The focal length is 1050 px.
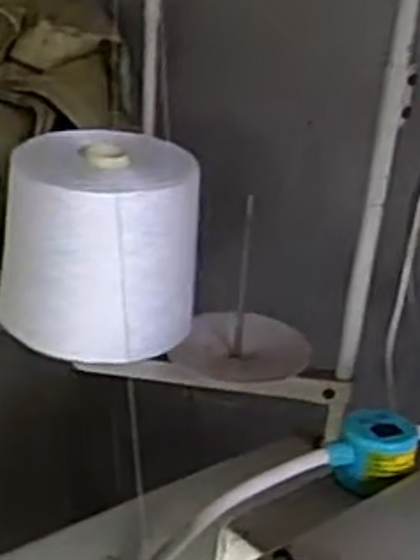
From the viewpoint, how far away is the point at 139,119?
1300 mm

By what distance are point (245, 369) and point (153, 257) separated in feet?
0.513

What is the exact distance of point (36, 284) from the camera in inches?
34.00

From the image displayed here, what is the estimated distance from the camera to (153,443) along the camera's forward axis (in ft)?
4.674

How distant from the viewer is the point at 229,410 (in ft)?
4.494

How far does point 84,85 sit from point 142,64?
85mm

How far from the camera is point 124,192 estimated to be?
795 mm

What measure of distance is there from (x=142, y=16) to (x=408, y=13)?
1.750ft

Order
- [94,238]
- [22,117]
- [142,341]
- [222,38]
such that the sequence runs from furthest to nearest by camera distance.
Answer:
1. [222,38]
2. [22,117]
3. [142,341]
4. [94,238]

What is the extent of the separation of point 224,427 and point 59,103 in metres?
0.473

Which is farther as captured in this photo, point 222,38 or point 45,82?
point 222,38

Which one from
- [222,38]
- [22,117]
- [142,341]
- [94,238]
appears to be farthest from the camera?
[222,38]

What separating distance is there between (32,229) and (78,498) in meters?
0.767

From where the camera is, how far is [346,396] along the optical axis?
95.3 cm

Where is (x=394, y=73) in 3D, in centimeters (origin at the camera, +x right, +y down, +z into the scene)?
(14.3, -16.1, 83.5)

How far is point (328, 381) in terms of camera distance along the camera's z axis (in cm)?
95.8

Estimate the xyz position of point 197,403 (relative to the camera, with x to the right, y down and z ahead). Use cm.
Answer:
(-1.7, 16.2, 138.4)

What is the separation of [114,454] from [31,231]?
687 millimetres

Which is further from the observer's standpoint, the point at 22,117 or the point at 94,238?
the point at 22,117

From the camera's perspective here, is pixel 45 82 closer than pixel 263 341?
No

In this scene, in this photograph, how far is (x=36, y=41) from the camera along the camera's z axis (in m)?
1.265

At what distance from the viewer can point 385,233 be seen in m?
0.879

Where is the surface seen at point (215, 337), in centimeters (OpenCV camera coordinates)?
(0.5, 5.3, 96.8)
